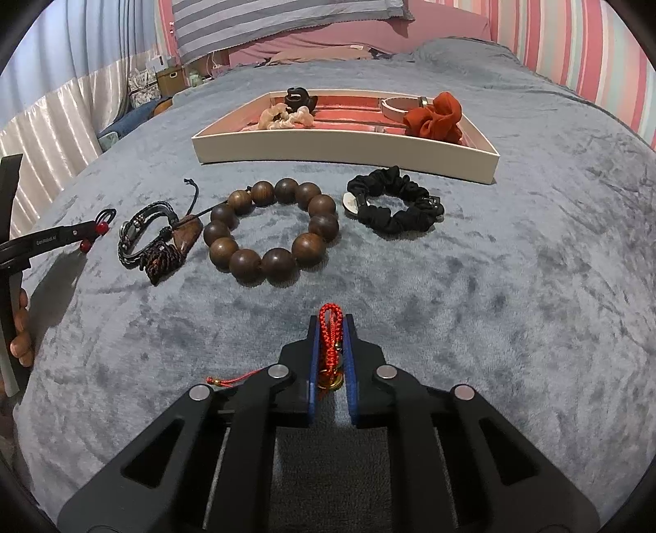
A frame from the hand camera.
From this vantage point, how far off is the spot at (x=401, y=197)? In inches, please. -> about 7.5 inches
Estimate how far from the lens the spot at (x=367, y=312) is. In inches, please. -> about 5.2 inches
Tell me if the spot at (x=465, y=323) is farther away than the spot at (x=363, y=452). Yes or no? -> yes
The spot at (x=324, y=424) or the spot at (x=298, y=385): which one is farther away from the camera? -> the spot at (x=324, y=424)
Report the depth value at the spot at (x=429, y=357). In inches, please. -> about 4.5 inches
